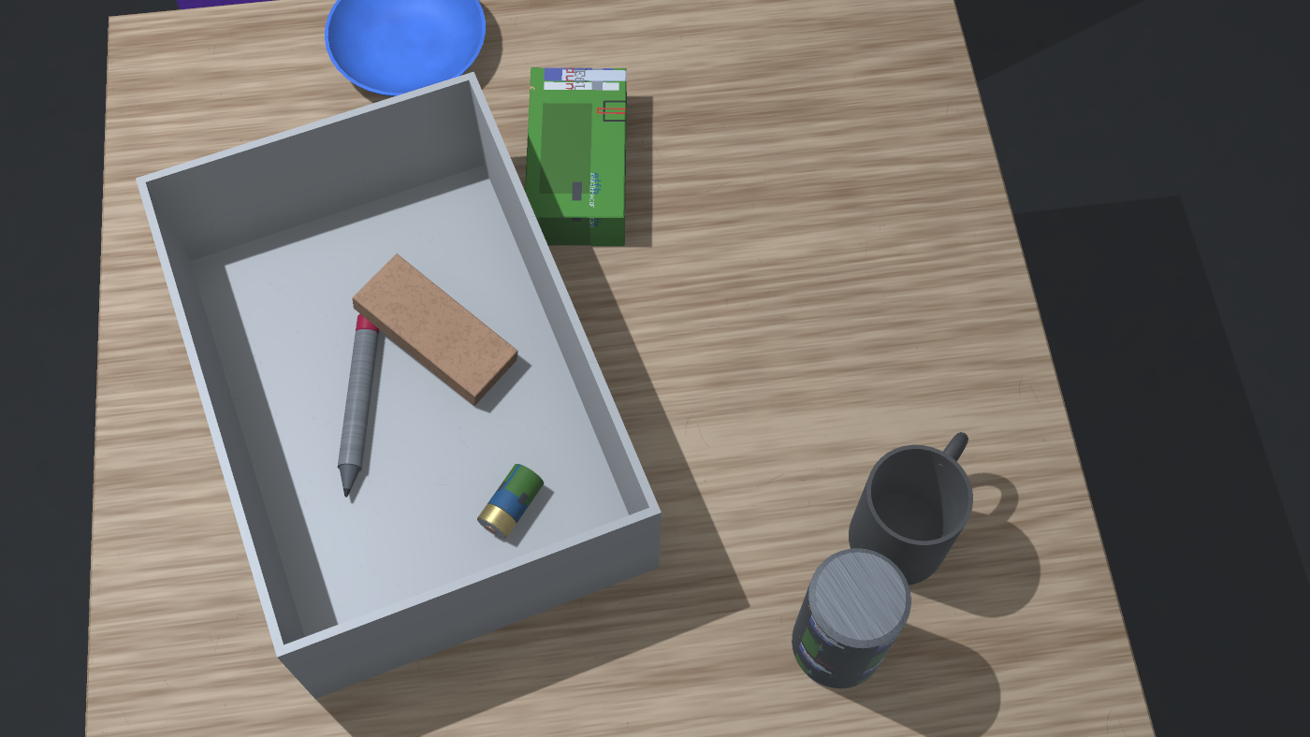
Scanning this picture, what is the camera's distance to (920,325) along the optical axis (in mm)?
1154

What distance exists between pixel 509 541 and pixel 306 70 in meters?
0.464

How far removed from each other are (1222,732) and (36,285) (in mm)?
1598

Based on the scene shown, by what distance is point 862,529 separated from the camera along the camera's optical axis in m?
1.026

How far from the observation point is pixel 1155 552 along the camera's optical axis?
1.802m

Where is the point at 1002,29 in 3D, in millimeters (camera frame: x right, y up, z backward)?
(509, 497, -2140)

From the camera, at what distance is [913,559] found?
39.68 inches

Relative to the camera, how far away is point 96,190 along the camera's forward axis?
2007mm

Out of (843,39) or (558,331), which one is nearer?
(558,331)

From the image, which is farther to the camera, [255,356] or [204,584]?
[255,356]

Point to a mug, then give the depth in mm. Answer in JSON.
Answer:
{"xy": [914, 507], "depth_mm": 1085}

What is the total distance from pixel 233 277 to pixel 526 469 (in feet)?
0.979

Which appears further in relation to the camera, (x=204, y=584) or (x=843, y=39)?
(x=843, y=39)

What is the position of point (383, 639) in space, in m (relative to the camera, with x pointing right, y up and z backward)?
(-0.180, -0.179, -0.966)

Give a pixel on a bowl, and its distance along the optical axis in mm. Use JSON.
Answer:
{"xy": [403, 41], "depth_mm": 1261}

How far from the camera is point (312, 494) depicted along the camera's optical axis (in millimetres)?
1086

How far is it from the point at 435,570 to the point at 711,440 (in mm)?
228

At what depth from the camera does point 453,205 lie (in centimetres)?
119.3

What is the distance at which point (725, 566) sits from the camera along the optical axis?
106.9 cm
